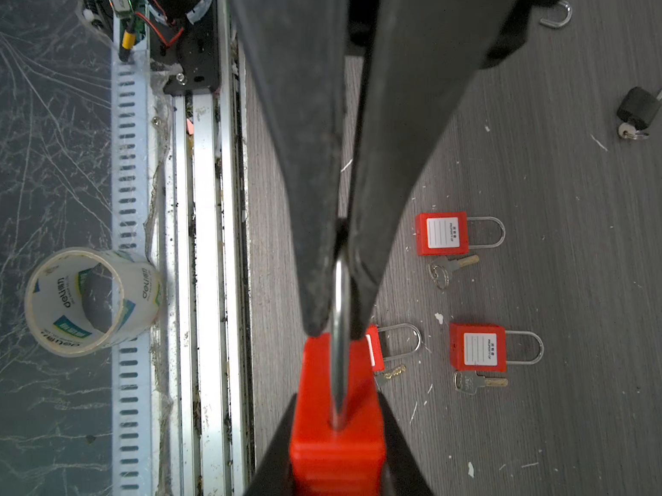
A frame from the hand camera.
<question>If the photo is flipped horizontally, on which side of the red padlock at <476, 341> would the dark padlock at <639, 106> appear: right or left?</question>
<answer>left</answer>
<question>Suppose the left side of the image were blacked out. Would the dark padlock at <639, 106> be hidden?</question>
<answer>no</answer>
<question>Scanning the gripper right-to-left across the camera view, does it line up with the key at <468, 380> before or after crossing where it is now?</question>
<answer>before</answer>
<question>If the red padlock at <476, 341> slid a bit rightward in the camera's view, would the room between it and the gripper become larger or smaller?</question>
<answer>larger</answer>
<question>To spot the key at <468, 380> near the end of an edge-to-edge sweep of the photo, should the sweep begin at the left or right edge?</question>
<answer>left</answer>
